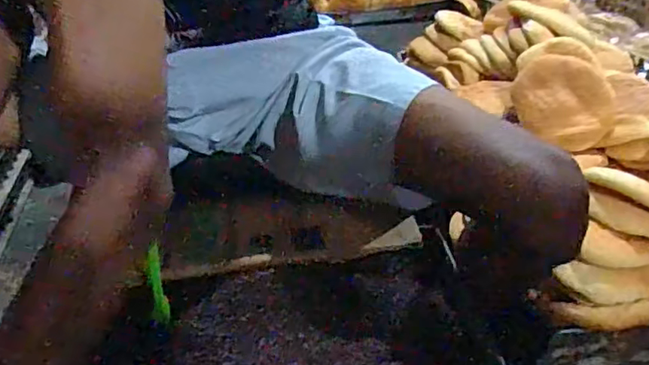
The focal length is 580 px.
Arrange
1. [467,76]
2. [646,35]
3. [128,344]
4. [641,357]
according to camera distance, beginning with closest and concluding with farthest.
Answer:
[128,344] → [641,357] → [467,76] → [646,35]

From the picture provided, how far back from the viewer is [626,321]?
0.734 meters

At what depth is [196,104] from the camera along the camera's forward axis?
69.7 cm

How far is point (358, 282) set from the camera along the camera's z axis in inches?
27.35

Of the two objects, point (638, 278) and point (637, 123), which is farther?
point (637, 123)

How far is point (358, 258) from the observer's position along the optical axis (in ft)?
2.293

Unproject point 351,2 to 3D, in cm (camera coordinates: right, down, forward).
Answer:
(9.5, -62.8, 200.7)

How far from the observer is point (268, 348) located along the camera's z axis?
60.4 centimetres

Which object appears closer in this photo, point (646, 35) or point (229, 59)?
point (229, 59)

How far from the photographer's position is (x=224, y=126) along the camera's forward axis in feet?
2.410

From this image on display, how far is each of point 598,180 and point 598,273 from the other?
0.384 ft

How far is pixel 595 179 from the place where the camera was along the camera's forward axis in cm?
73.4

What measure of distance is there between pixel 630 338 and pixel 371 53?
512 mm

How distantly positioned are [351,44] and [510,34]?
0.438 meters

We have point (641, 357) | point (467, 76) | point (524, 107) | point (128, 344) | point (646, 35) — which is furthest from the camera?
point (646, 35)

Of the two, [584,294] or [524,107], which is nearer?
[584,294]

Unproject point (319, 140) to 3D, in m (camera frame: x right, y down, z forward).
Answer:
(-0.006, -0.050, 0.683)

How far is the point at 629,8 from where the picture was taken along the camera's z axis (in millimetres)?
1620

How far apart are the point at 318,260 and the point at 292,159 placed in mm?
127

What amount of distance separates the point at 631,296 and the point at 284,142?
0.471 m

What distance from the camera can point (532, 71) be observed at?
0.908 m

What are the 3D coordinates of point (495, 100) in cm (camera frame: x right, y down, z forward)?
(27.4, -13.1, 92.5)

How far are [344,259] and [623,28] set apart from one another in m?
1.286
